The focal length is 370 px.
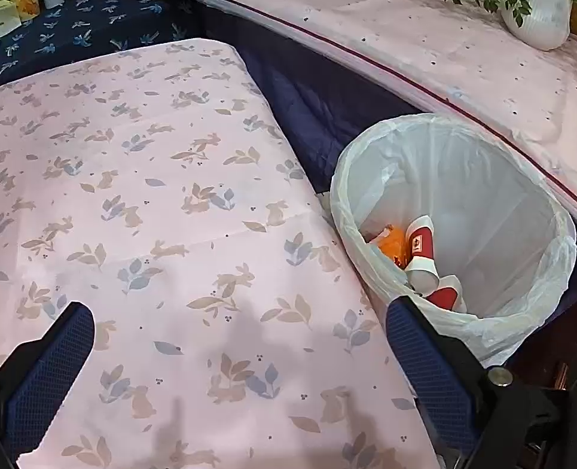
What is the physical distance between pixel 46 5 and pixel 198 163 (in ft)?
2.83

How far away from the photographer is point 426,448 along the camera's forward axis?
19.8cm

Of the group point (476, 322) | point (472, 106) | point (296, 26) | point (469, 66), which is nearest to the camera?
point (476, 322)

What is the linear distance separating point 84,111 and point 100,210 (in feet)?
0.56

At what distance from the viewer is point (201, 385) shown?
0.21 m

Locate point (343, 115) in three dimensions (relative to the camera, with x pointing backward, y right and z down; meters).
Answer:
(-0.713, 0.116, -0.238)

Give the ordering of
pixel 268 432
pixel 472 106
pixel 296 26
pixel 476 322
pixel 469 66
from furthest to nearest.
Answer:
pixel 296 26 > pixel 469 66 > pixel 472 106 > pixel 476 322 > pixel 268 432

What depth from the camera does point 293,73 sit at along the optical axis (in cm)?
72.7

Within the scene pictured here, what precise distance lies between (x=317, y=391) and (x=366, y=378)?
1.32 inches

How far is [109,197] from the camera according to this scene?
29.6 centimetres

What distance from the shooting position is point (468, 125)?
0.37 metres

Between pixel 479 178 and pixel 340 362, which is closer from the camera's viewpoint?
pixel 340 362

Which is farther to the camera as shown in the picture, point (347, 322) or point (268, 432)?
point (347, 322)

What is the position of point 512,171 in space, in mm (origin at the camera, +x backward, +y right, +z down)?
(-354, 253, -61)

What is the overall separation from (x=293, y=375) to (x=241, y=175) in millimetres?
178

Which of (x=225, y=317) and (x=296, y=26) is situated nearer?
(x=225, y=317)

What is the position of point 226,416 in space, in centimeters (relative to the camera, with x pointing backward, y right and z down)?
(-20.5, -3.4, 11.3)

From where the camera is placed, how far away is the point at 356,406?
21.4 cm

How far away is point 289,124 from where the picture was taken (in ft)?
2.73

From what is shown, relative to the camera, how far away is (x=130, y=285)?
25.1cm

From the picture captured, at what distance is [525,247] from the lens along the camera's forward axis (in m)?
0.35

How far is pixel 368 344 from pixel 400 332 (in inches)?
5.50

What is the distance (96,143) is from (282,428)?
320 mm
